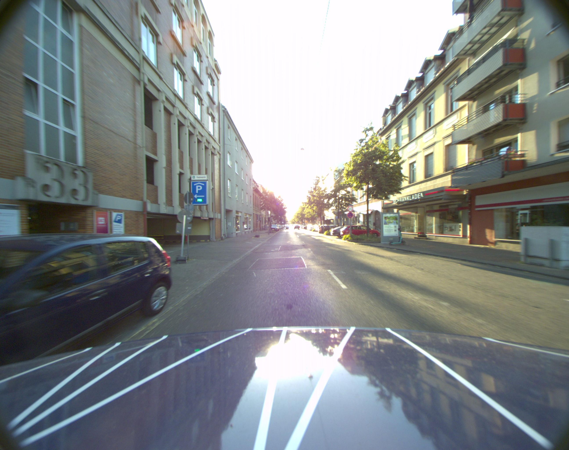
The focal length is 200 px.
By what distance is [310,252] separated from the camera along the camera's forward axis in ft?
38.3

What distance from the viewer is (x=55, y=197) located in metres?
5.50

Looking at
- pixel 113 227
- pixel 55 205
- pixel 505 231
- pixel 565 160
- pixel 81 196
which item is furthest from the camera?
pixel 505 231

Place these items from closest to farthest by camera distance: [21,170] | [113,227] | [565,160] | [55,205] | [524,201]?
[21,170] < [55,205] < [113,227] < [565,160] < [524,201]

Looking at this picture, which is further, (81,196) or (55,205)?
(81,196)

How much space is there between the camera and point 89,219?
6.65m

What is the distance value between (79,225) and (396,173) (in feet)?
64.9

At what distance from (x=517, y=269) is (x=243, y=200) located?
27.1 meters

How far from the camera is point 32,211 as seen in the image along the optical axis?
20.1 feet

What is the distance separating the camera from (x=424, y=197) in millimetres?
15991

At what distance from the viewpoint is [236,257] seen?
433 inches

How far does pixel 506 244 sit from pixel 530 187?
317cm

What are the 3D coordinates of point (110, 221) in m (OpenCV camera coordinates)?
(-6.48, -0.22, 7.38)

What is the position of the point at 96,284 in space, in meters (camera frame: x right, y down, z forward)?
(-2.45, 0.74, 2.59)

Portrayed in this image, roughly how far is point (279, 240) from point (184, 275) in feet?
52.0

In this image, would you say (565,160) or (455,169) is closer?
(565,160)

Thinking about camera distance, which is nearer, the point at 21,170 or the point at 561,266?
the point at 21,170

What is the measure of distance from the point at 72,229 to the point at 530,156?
1974cm

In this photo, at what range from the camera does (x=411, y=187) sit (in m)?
20.1

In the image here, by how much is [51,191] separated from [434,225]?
22.4 metres

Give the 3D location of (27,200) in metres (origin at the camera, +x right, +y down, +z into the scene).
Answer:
(-6.33, -0.66, 4.91)

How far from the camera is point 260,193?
1813 inches

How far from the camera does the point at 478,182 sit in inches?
447
